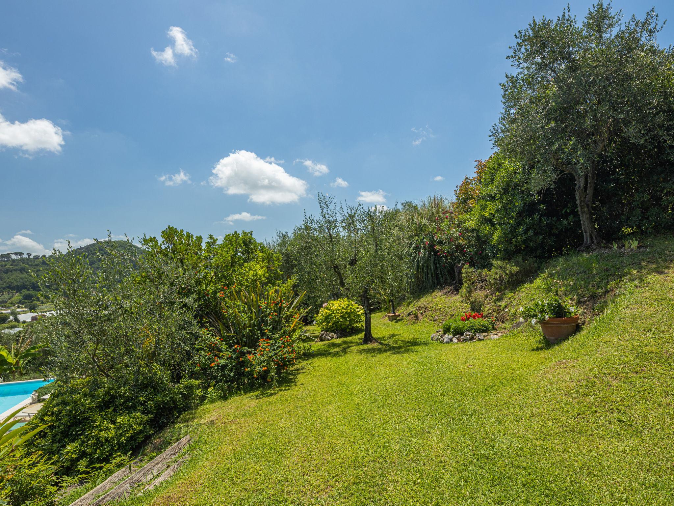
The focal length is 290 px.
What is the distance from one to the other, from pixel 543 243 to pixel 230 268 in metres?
12.2

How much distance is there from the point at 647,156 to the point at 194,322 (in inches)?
549

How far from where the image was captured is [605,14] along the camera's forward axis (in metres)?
8.19

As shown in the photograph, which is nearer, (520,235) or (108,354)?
(108,354)

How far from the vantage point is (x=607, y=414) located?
3.71m

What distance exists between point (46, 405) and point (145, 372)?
62.8 inches

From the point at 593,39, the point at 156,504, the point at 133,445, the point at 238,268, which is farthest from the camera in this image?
the point at 238,268

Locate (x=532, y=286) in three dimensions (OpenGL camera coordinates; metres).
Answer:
(6.06, -1.03, -9.10)

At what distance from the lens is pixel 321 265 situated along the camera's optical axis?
38.1 ft

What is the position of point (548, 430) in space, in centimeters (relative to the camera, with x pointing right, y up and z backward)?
(267, -224, -371)

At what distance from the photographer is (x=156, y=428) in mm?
5988

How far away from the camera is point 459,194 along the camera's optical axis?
672 inches

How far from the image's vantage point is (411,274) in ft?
47.2

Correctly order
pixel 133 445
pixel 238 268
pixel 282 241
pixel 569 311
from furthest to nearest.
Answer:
pixel 282 241 → pixel 238 268 → pixel 569 311 → pixel 133 445

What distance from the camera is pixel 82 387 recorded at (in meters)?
5.87

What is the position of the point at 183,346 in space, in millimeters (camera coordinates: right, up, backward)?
(-3769, -2278, -7188)

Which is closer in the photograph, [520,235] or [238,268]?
[520,235]

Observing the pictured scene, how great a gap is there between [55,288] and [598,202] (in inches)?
588

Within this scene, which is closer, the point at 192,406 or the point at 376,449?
the point at 376,449

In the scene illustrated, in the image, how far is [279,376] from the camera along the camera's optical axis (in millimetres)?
8047

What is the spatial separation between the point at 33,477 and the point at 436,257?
569 inches

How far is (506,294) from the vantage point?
984 cm

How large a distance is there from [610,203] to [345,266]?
29.5 feet
